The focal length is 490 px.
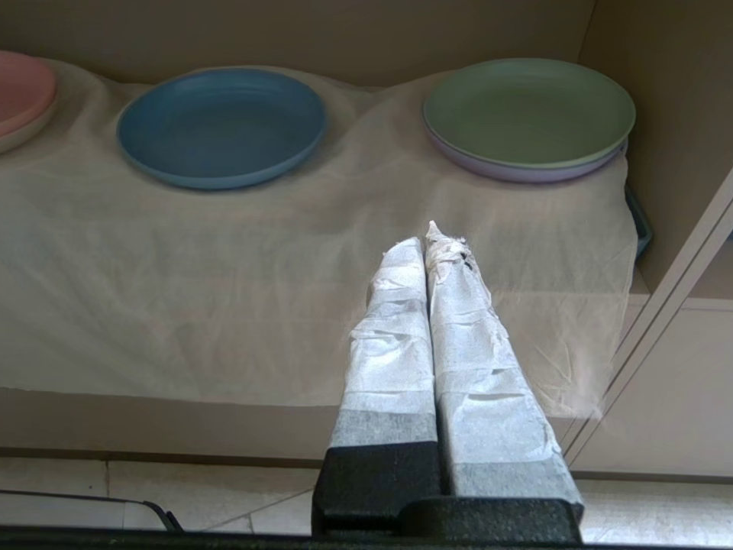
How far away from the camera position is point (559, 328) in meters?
0.464

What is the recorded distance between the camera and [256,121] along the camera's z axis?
518 millimetres

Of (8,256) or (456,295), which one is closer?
(456,295)

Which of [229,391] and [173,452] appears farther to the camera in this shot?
[173,452]

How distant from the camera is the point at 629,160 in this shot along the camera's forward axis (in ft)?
1.562

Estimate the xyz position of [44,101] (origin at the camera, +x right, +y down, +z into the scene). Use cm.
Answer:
(-31.0, -16.8, 48.2)

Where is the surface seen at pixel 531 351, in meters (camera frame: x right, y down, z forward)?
(0.164, 0.076, 0.481)

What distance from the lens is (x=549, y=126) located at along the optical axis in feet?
1.565

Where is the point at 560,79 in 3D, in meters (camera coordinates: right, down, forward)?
(0.207, -0.208, 0.513)

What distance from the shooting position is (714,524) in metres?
0.700

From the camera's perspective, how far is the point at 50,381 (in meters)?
0.561

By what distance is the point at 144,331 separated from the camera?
0.486 metres

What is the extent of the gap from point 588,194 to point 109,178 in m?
0.425

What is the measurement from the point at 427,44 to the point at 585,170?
31.2cm

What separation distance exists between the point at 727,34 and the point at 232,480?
0.771 metres

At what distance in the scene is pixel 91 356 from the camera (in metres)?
0.522

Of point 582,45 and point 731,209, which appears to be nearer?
point 731,209

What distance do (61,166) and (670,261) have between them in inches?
21.89

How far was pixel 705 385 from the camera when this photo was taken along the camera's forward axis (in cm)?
53.7

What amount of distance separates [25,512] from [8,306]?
19.4 cm

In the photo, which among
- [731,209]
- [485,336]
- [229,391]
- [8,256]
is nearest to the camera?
[485,336]

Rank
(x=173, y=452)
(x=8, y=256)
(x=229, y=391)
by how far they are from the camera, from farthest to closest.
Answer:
1. (x=173, y=452)
2. (x=229, y=391)
3. (x=8, y=256)

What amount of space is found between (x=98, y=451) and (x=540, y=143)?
73.1 cm
